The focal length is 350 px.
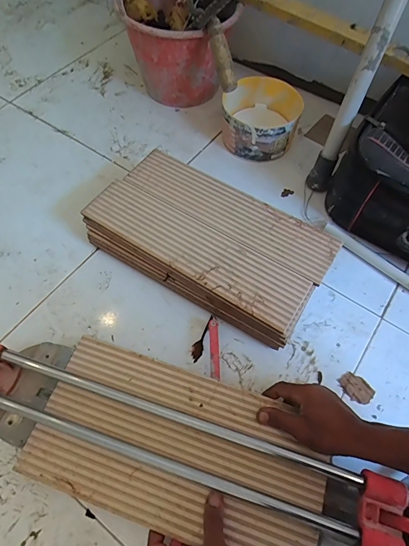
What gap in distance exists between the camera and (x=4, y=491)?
18.77 inches

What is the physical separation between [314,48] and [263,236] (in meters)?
0.47

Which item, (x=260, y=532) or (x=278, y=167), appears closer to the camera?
(x=260, y=532)

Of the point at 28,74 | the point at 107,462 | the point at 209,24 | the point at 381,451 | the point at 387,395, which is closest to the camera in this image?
the point at 381,451

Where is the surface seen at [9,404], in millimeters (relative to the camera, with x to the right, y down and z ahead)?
(-254, 172, 453)

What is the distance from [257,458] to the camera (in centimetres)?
47.3

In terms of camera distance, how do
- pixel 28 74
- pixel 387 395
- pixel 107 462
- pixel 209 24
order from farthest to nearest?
pixel 28 74
pixel 209 24
pixel 387 395
pixel 107 462

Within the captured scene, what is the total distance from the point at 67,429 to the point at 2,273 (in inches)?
12.75

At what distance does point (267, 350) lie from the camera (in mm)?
576

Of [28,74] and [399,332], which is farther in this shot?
[28,74]

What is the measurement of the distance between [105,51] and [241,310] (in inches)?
36.36

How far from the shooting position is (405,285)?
2.071 feet

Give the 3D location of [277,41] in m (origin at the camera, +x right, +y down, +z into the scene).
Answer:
(0.170, -0.540, 0.812)

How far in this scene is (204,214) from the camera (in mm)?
609

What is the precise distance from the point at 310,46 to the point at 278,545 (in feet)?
2.93

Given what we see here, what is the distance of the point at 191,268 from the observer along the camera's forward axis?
1.818 ft

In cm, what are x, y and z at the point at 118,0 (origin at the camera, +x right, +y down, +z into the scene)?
(-18.2, -57.5, 73.5)

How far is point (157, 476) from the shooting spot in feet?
1.51

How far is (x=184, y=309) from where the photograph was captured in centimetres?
60.9

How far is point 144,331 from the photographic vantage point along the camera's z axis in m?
0.59

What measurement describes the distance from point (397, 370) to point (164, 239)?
439 mm

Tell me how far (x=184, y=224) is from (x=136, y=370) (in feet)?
0.83

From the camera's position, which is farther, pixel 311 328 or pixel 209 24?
pixel 209 24
